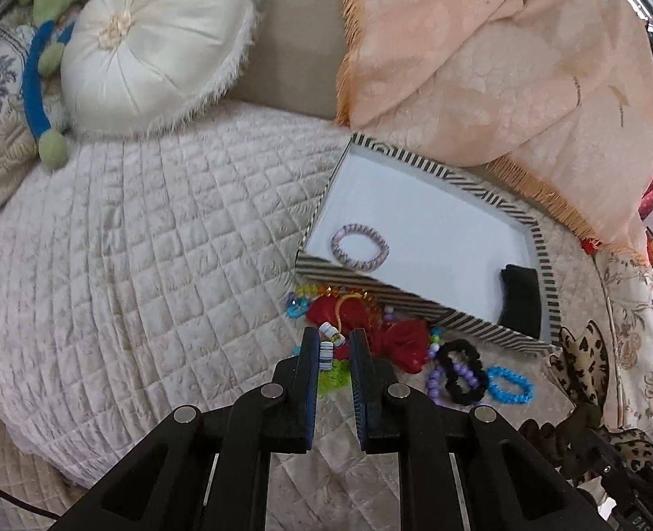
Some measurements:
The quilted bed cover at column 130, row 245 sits 0.25 m from the camera.
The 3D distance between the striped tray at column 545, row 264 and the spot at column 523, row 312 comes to 0.13 m.
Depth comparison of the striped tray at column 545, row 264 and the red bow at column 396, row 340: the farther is the striped tray.
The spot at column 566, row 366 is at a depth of 0.12 m.
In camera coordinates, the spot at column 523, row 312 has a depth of 0.26 m.
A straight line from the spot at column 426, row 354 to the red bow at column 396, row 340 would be 0.03 m long.
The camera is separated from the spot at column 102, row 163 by 0.30 m.
